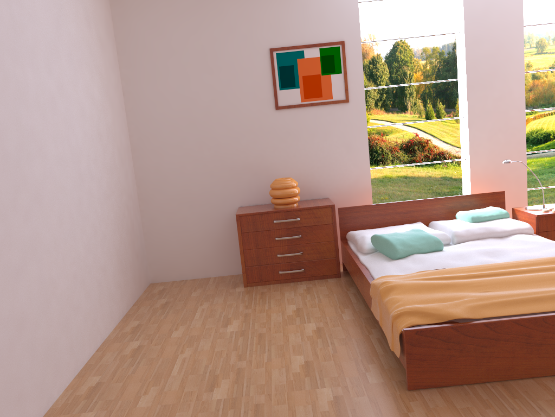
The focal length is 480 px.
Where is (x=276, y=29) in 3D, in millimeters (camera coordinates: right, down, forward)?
(-7, -1524, 4101)

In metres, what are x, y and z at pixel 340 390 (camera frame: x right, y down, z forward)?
(0.30, 0.86, 2.28)

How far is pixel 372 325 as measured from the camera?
9.80 feet

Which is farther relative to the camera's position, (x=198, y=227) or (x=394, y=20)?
(x=394, y=20)

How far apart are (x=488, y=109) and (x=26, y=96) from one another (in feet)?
11.9

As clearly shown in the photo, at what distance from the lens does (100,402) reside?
2.40 m

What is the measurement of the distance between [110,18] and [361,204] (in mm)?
2676

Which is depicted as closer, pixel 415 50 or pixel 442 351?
pixel 442 351

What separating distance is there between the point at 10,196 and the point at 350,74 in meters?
2.91

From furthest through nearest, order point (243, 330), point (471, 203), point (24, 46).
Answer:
1. point (471, 203)
2. point (243, 330)
3. point (24, 46)

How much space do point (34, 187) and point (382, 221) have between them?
2.71 m

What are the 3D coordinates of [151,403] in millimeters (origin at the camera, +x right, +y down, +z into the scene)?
(-614, 947, 2342)

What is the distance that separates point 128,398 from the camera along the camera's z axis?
241cm

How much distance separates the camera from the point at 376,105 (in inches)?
247

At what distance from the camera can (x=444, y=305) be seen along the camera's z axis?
231 cm

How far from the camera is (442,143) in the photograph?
631 centimetres

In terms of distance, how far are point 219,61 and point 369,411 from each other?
3095mm

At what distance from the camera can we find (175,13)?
4.07 m

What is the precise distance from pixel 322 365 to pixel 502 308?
3.08ft

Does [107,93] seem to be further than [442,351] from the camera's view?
Yes

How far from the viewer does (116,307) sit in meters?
3.47

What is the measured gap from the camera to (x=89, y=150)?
3255 millimetres

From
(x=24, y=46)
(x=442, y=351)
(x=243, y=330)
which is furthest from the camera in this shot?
(x=243, y=330)
